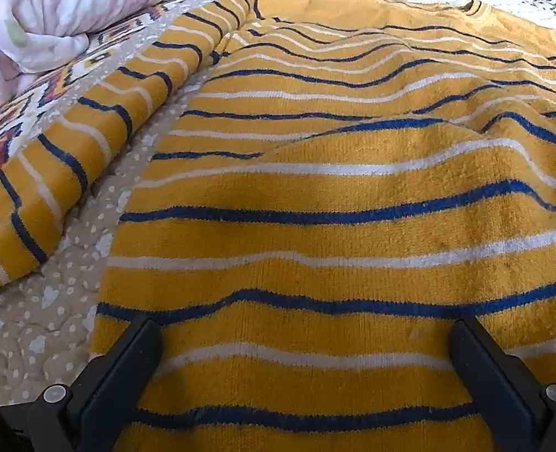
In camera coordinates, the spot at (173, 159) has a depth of 0.160 m.
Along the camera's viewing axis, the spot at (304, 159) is 0.137 m out.
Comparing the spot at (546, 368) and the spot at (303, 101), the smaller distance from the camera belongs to the spot at (546, 368).
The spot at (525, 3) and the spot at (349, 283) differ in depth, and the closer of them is the spot at (349, 283).
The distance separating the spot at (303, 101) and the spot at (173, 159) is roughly 0.081 m.
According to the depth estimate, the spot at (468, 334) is 0.083 m from the camera.
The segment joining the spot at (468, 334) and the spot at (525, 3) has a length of 0.743 m.
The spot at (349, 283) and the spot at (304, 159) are 0.054 m apart.
